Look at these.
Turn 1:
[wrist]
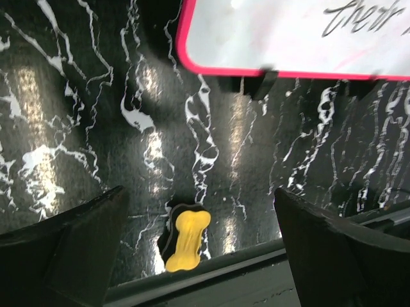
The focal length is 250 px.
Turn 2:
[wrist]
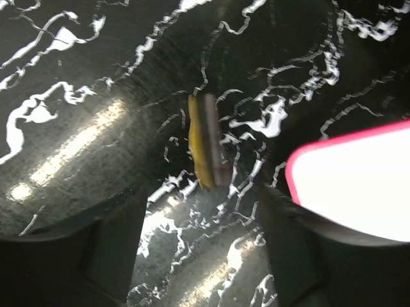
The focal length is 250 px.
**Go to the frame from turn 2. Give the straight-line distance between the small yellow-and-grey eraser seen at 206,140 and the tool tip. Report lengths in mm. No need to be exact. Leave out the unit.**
84

